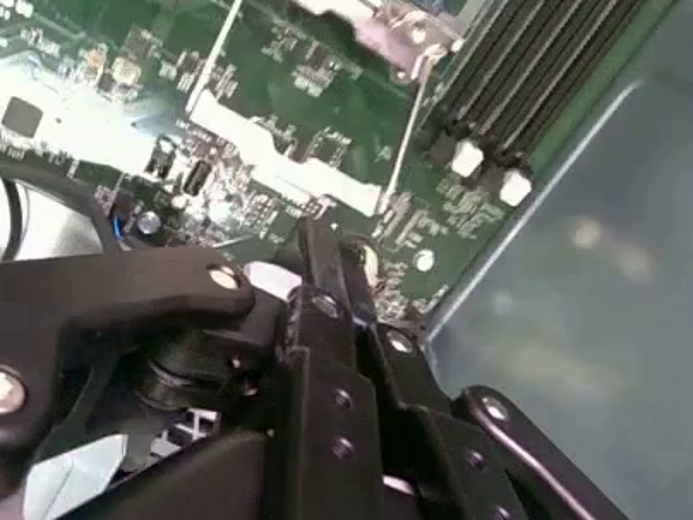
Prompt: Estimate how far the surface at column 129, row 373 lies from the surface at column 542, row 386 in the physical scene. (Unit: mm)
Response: 135 mm

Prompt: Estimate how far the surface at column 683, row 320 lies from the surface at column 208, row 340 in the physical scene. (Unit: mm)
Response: 124 mm

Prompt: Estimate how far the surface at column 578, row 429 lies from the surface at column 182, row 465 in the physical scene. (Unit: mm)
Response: 135 mm

